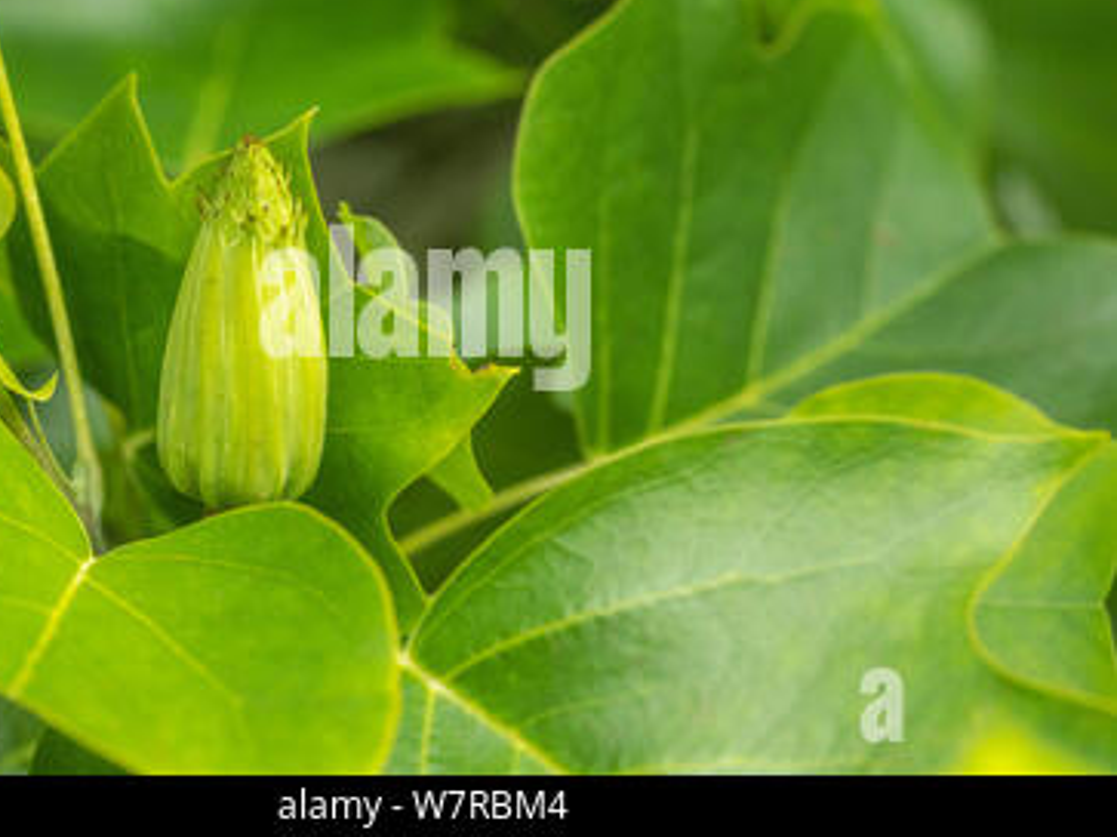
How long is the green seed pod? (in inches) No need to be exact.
2
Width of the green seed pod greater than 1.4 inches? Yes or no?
no
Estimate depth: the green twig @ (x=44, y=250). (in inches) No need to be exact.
12
